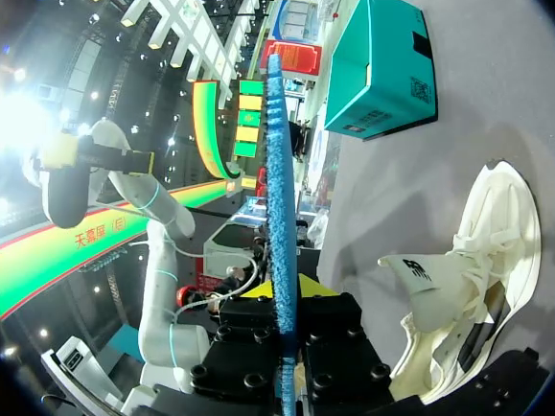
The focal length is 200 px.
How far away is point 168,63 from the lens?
15.048 feet

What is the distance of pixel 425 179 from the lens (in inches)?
11.28

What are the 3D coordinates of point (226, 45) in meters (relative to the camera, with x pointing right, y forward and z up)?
(-2.162, 6.032, 6.442)

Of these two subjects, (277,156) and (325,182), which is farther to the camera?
(325,182)

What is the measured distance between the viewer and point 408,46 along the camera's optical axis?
0.719ft

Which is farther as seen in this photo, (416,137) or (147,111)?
(147,111)

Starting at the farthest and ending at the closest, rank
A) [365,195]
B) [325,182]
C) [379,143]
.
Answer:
1. [325,182]
2. [365,195]
3. [379,143]

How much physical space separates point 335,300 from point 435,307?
0.069m

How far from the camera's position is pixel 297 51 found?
5625mm

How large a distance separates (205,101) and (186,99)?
0.749 metres

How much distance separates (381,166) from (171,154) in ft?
24.098

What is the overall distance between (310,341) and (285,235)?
45mm

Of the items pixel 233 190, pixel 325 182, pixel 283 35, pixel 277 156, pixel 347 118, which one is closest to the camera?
pixel 277 156

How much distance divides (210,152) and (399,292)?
7969 mm

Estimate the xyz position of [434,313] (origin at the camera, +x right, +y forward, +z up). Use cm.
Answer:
(9.0, 8.0, -6.4)

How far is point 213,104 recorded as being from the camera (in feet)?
21.516

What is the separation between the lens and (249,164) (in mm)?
8059

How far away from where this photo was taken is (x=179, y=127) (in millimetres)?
6343

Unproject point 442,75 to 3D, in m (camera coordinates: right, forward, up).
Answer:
(0.285, 0.208, 0.233)

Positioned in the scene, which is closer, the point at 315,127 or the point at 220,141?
the point at 315,127

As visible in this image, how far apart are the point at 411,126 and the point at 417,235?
0.737 feet

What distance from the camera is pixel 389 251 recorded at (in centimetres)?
37.9

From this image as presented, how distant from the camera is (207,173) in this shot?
25.935ft
